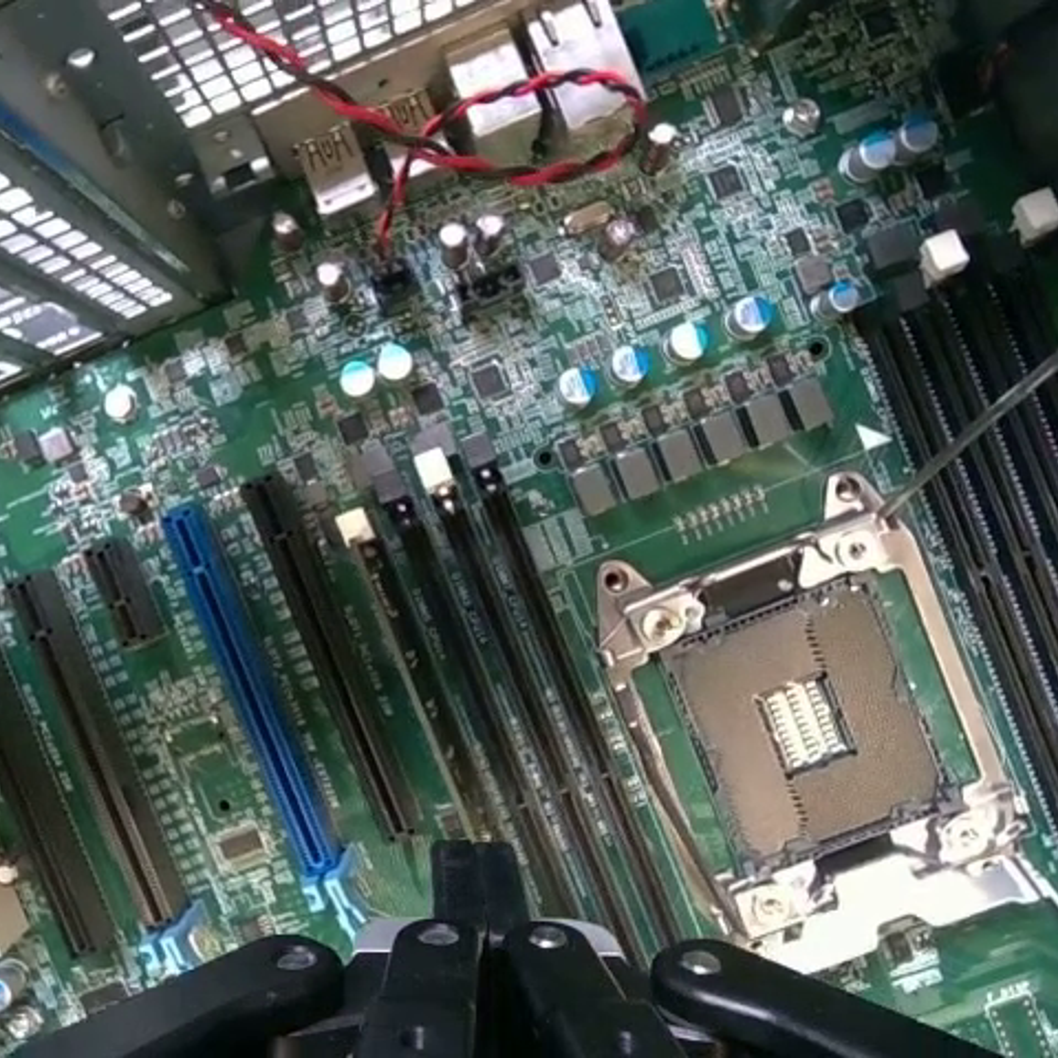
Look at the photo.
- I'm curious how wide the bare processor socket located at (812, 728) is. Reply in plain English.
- It's about 7.9 cm across.
